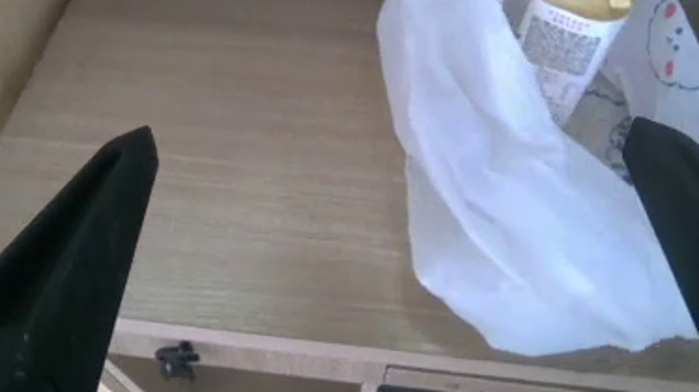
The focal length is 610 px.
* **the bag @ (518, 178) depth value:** 36.3 centimetres
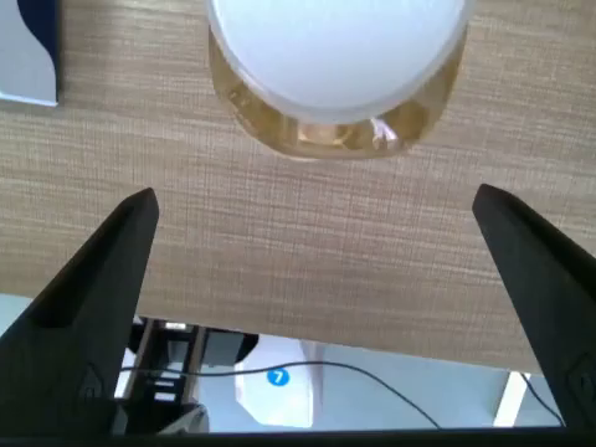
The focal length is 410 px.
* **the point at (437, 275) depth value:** 25.2 centimetres
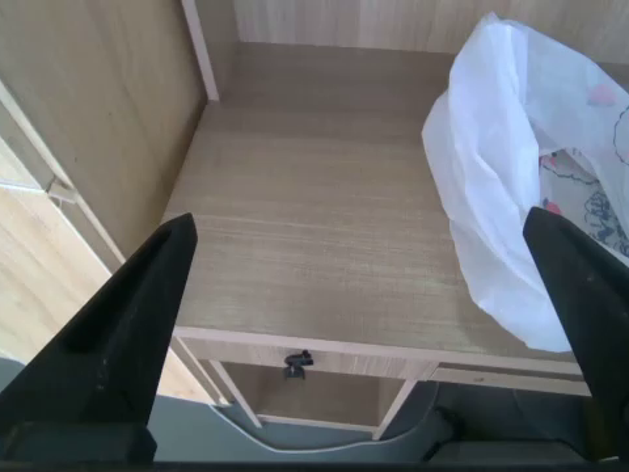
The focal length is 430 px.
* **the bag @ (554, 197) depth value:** 50.3 centimetres
